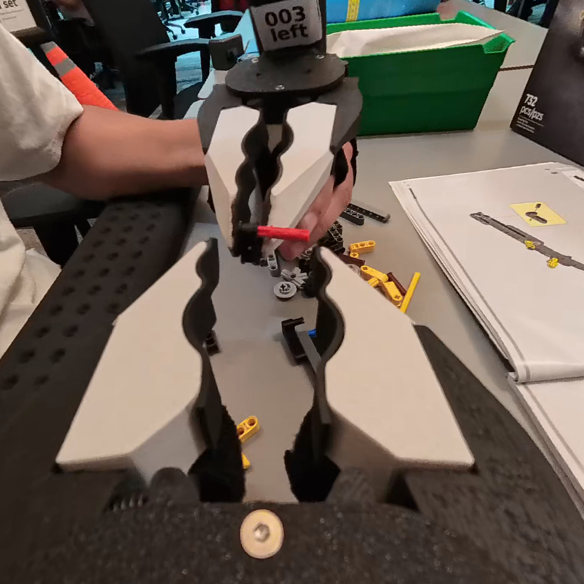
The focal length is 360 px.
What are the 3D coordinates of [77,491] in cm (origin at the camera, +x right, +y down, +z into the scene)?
(-3.5, 3.2, 5.6)

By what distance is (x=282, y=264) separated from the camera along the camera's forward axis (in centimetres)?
32.5

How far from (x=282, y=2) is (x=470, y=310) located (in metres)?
0.238

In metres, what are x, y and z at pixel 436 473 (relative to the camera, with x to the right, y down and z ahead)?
(0.024, 0.031, 0.063)

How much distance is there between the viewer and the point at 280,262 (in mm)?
327

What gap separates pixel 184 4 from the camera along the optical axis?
4765mm

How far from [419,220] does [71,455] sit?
0.353 metres

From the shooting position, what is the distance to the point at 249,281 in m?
0.312

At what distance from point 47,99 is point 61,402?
384mm

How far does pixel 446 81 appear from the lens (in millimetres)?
450

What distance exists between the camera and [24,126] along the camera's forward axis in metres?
0.320

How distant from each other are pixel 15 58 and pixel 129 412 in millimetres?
389

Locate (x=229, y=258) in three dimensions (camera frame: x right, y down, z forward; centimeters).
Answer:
(-6.1, -3.2, 33.6)

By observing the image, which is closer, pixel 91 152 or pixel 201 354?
pixel 201 354

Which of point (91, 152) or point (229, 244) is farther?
point (91, 152)

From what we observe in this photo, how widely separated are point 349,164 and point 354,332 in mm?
174

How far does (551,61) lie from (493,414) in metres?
0.511

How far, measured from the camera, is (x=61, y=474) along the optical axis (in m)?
0.059

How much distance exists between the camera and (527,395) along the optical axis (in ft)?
0.733

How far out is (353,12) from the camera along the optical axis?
1.016 meters

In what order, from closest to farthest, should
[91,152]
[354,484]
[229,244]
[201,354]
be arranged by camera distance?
[354,484], [201,354], [229,244], [91,152]

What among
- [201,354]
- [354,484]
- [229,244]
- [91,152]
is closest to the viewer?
[354,484]

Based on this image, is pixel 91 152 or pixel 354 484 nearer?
pixel 354 484
